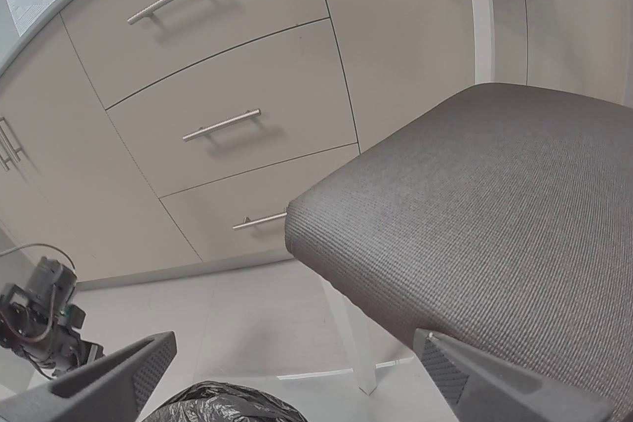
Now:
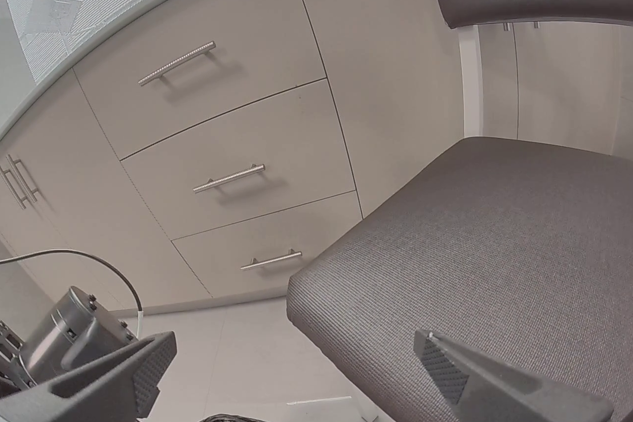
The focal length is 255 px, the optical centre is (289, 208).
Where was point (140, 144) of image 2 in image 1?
[127, 90]
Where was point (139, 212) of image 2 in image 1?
[125, 167]
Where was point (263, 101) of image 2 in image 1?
[261, 40]
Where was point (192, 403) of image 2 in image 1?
[180, 374]
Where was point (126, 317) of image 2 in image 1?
[110, 287]
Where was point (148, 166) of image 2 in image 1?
[135, 114]
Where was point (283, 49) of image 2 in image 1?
out of view
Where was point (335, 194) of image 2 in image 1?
[334, 146]
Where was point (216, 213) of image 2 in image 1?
[206, 166]
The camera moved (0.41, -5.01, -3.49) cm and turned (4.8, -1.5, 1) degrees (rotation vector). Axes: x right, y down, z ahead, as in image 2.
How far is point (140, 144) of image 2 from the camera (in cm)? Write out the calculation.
In image 1: (127, 90)
Lens distortion: too large to triangulate
Estimated depth ~ 45.7 cm
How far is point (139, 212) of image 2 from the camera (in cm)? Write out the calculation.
In image 1: (125, 167)
Lens distortion: too large to triangulate
Estimated depth ~ 54.7 cm
